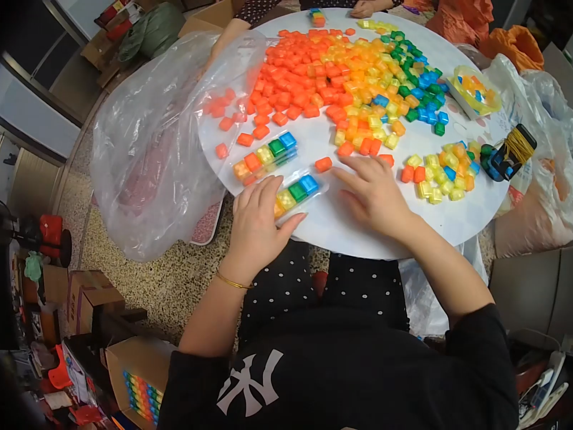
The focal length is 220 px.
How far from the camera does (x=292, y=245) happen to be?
1.592 feet

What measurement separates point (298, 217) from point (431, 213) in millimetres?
238

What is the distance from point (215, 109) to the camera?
429 mm

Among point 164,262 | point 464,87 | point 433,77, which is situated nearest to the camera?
point 464,87

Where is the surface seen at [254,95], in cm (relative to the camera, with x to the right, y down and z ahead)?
(-7.2, -25.4, 41.8)

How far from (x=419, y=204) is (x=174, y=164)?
18.78 inches

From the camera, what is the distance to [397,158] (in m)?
0.36

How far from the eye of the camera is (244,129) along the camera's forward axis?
408 millimetres

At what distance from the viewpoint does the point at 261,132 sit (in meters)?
0.40

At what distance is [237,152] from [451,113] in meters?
0.49

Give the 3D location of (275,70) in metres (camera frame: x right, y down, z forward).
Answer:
(-0.029, -0.314, 0.404)

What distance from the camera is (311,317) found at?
38.5 centimetres

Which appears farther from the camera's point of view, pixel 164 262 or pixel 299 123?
pixel 164 262

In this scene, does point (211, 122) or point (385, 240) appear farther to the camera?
point (211, 122)

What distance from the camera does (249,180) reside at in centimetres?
36.9

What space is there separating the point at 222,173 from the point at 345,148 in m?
0.23

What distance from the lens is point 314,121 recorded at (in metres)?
0.40

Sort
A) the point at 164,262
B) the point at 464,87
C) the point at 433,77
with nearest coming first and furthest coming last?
1. the point at 464,87
2. the point at 433,77
3. the point at 164,262

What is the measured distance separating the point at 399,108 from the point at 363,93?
78 mm

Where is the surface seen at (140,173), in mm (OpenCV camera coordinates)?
(-451, -124, 555)

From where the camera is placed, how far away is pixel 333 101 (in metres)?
0.38

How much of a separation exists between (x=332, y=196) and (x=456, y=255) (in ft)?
0.70

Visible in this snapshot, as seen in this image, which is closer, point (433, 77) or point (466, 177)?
point (466, 177)
